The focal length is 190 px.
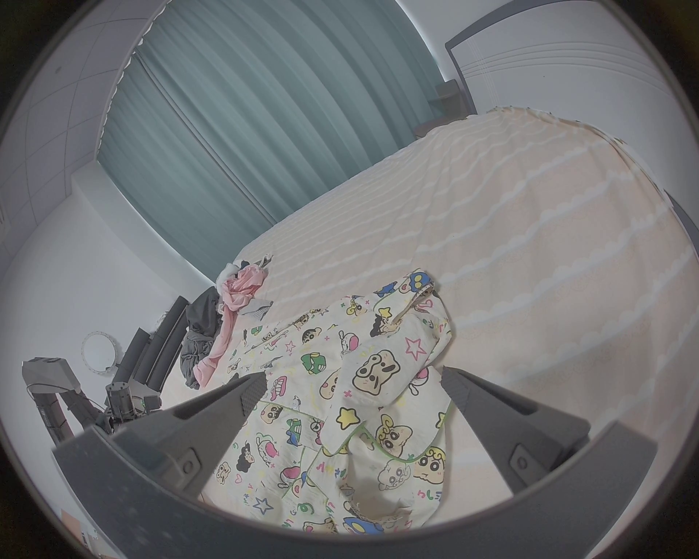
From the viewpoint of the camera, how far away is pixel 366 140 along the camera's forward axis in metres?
1.122

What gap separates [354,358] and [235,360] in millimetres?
407

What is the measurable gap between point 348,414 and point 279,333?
0.304 meters

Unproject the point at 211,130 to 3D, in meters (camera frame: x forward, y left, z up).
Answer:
(1.026, 1.086, 1.175)

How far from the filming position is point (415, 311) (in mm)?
247

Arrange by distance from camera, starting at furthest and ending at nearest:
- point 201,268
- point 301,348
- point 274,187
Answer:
1. point 201,268
2. point 274,187
3. point 301,348

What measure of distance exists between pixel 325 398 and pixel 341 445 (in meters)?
0.113

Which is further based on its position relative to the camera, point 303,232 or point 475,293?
point 303,232

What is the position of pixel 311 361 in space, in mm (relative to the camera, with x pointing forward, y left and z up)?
(303, 64, -140)

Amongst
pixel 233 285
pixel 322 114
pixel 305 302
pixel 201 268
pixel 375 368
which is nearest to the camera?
pixel 375 368

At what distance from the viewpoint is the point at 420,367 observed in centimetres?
19.1

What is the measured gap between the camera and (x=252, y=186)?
1395 millimetres

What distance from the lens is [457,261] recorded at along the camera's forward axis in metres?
0.269

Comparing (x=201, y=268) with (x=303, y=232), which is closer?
(x=303, y=232)

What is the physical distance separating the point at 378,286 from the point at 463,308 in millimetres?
158

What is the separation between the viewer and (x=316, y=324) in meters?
0.360

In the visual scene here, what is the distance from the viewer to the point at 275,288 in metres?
0.604

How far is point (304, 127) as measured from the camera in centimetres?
106.9

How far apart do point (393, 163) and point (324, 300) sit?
736mm

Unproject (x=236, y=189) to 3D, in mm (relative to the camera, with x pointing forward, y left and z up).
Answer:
(1406, 994, 792)

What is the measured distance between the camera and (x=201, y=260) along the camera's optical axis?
2110mm

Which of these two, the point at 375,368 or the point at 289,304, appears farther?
the point at 289,304

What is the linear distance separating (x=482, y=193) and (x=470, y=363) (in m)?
0.289
